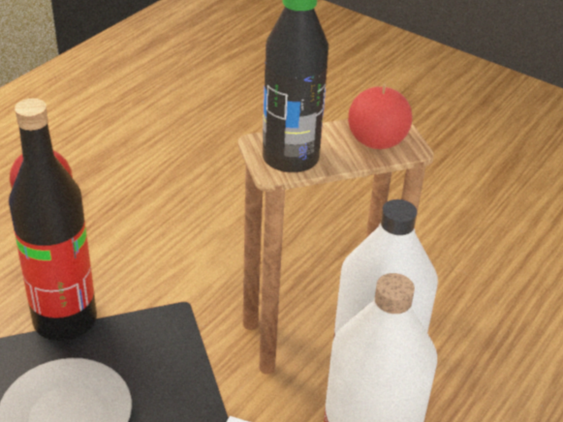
the surface at (249, 241) distance to camera ... 39.6 in
nearer to lens (the bottle @ (381, 367) / the surface at (518, 76)) ... The bottle @ (381, 367)
depth to the surface at (431, 185) ... 52.0 in
the surface at (2, 231) camera depth ... 47.7 in
